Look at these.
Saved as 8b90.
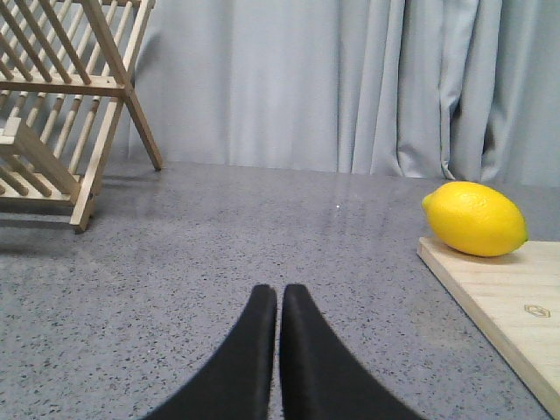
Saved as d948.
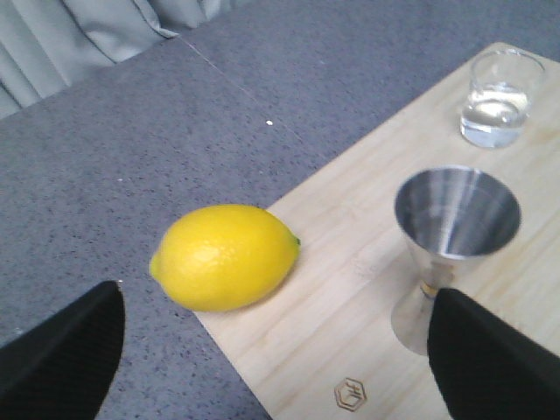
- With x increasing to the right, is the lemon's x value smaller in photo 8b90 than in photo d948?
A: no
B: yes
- A
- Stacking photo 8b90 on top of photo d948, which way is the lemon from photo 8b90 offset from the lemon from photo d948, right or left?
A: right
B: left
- A
